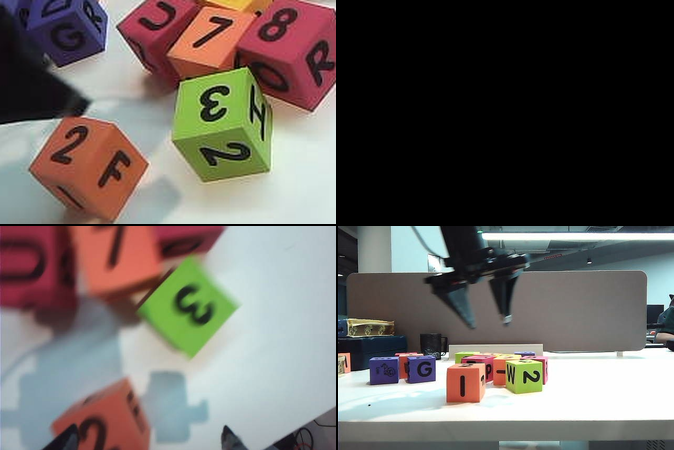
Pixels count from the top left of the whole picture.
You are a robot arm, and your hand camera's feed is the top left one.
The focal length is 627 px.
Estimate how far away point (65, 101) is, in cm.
32.4
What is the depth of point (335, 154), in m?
0.399
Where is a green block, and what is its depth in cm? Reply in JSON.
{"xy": [221, 123], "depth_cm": 38.5}
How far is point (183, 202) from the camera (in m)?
0.426
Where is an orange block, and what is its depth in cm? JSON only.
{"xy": [90, 166], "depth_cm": 41.3}
